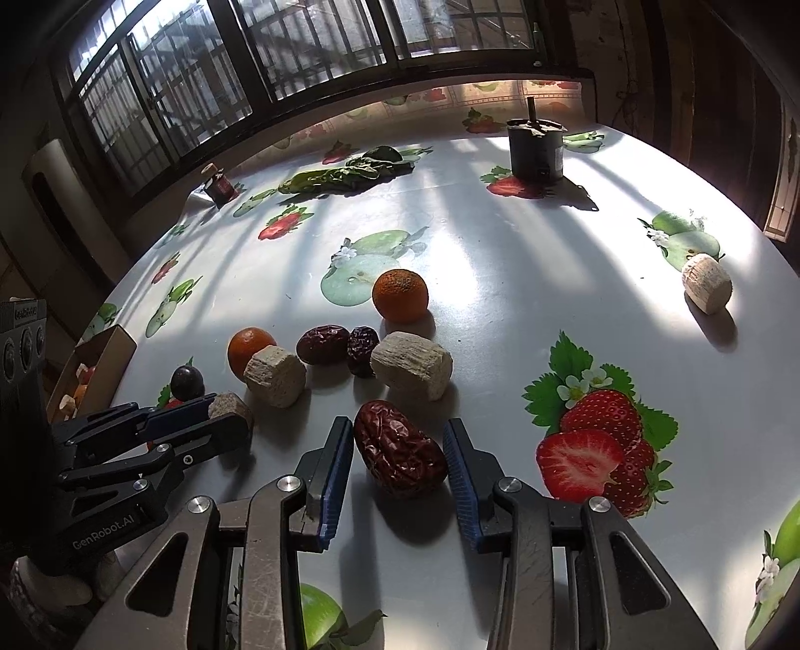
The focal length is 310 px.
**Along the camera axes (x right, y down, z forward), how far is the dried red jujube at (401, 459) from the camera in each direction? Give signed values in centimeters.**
(0.2, 3.9, 10.1)

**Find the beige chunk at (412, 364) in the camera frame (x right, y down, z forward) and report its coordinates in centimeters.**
(0.7, 0.8, 13.0)

